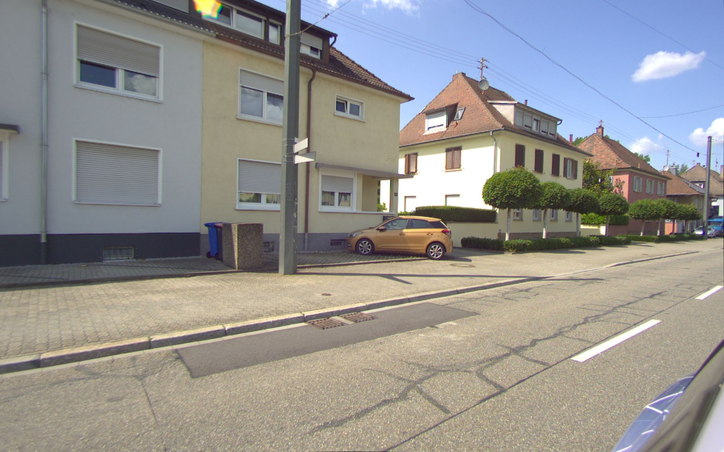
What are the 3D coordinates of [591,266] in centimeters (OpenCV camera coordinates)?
(841, 154, 1347)

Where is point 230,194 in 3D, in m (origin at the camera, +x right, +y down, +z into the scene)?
(-4.15, -0.84, 12.22)

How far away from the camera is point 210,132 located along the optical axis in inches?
463

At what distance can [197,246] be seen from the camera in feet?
38.0

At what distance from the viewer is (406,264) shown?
38.0 ft

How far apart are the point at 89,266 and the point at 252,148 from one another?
5.76m

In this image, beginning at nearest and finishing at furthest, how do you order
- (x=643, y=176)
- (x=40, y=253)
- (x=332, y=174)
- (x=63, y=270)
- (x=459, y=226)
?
1. (x=63, y=270)
2. (x=40, y=253)
3. (x=332, y=174)
4. (x=459, y=226)
5. (x=643, y=176)

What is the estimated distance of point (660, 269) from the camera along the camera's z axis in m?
12.7

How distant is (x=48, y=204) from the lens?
9.35 meters

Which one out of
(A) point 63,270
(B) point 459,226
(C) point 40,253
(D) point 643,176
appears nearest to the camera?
(A) point 63,270

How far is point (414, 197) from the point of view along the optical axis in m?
27.9

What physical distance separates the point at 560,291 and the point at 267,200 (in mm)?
9602

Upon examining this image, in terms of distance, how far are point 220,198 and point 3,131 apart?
17.2ft

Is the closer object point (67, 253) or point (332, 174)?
point (67, 253)

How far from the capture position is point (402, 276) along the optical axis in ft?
30.9

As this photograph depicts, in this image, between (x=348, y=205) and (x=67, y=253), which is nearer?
(x=67, y=253)

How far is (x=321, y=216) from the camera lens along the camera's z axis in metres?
14.4

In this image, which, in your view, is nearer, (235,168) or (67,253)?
(67,253)

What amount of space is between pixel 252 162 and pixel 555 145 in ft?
73.5

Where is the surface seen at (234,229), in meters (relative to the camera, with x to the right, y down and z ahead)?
(-3.08, 0.19, 9.41)

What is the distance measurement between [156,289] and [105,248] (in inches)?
179

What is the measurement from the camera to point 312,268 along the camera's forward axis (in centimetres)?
1016

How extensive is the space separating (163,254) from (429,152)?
1981 cm
